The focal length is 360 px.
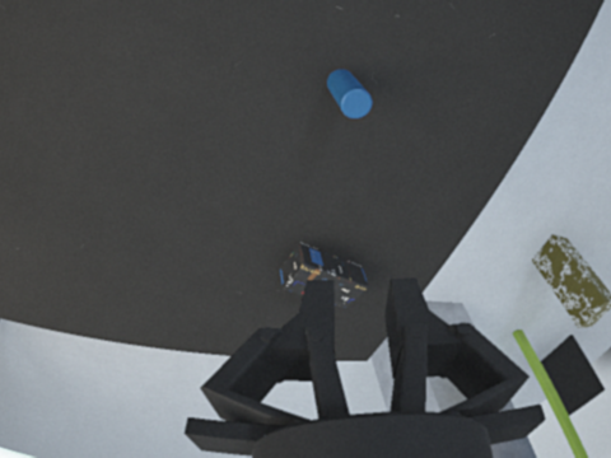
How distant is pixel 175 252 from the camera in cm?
35.7

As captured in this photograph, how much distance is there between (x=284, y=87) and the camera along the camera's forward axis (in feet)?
0.872

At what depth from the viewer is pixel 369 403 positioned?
2.319 meters

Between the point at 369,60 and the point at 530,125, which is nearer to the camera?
the point at 369,60

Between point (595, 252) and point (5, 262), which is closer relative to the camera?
point (5, 262)

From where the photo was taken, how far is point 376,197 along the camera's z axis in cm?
34.9

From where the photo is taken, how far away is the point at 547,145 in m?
1.095

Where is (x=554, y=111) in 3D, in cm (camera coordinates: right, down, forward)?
(84.9, -40.9, 100.2)

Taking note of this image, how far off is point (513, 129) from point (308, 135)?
0.683 feet

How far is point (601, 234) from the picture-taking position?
1.524m

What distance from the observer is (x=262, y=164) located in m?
0.308

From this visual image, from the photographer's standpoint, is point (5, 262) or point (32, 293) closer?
point (5, 262)

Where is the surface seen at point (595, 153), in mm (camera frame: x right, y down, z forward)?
(1189, -317, 1146)

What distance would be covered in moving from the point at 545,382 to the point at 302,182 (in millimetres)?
2182

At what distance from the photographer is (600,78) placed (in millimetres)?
921

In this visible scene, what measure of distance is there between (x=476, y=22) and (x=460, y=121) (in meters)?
0.094

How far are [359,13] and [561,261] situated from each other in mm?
1607
